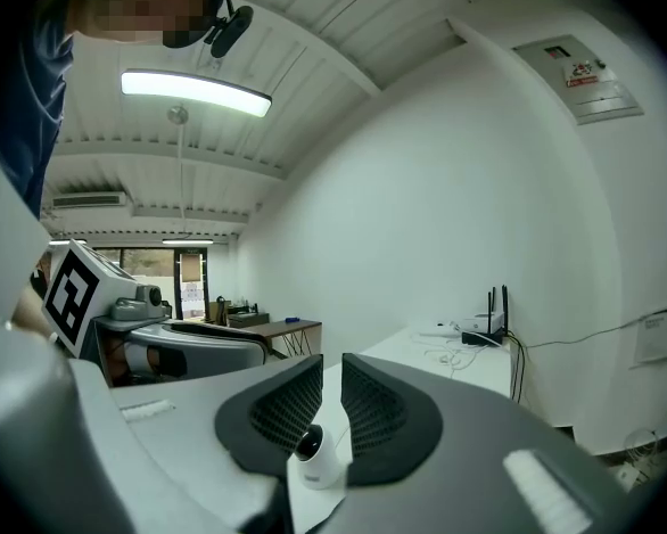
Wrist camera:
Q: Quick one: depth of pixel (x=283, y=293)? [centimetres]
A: 213.9 cm
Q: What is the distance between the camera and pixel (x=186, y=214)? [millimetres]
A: 2531 mm
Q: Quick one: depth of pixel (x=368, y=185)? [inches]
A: 47.2 in
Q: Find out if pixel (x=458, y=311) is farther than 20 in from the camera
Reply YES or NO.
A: YES
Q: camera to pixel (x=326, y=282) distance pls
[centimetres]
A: 155.0 cm
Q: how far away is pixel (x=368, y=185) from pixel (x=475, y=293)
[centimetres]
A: 99.6 cm
